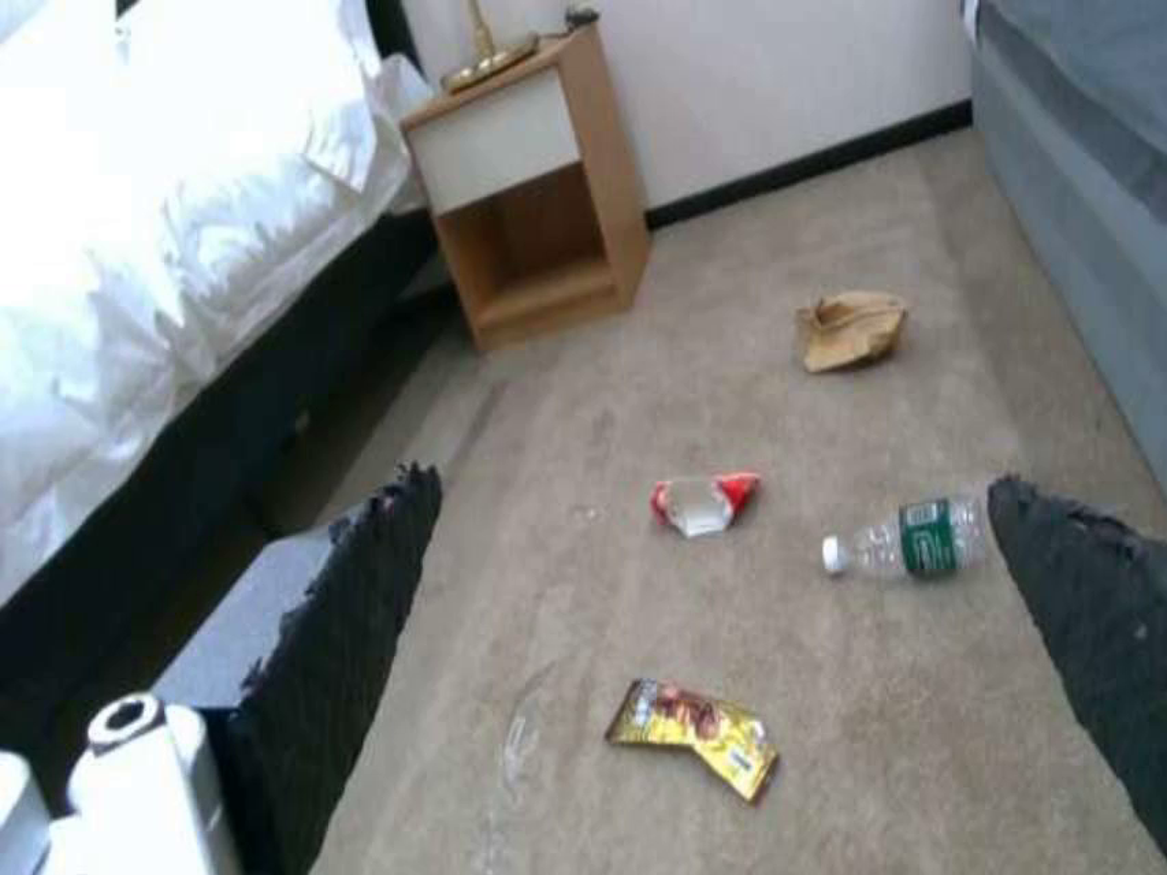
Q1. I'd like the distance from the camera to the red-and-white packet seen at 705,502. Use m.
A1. 0.945

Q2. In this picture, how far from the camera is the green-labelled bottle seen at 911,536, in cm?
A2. 73.8

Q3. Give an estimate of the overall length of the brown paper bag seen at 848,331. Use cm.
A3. 17.8

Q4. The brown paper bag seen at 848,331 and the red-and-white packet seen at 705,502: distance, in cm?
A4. 35.7

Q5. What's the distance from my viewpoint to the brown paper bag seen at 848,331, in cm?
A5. 109.3

